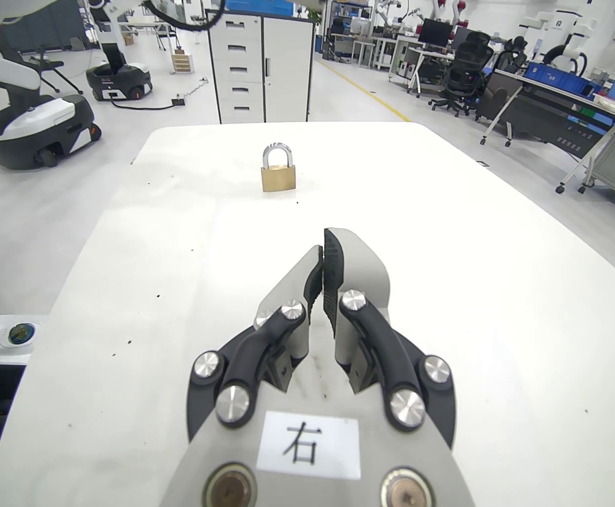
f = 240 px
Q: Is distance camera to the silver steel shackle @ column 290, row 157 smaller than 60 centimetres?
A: yes
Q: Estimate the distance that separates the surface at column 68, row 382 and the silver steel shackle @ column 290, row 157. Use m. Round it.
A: The distance is about 0.30 metres.
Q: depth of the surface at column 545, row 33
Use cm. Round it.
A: It's about 247 centimetres away.
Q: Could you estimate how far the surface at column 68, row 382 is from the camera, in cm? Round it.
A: It's about 15 centimetres away.
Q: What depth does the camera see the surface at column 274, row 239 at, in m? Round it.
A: The depth is 0.26 metres.
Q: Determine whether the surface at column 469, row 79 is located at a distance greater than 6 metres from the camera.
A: no
